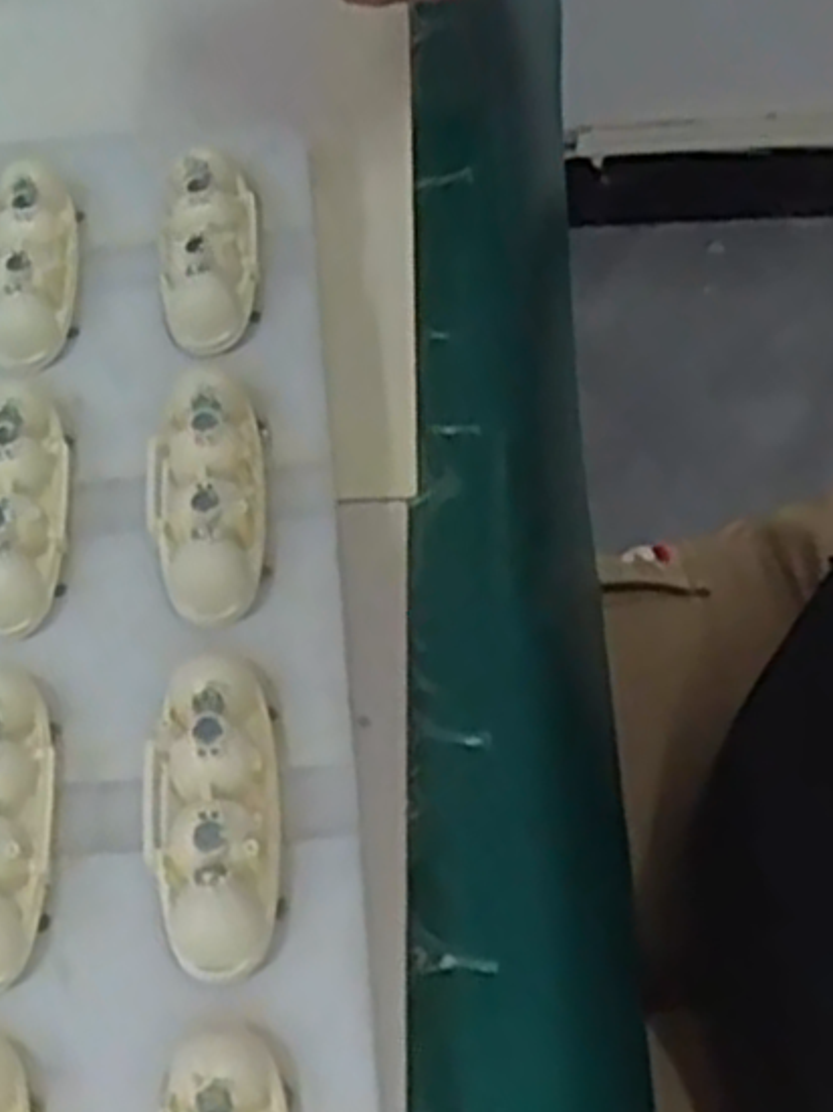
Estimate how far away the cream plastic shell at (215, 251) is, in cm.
36.7
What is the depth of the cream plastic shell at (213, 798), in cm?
28.4
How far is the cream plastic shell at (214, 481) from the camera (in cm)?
32.6
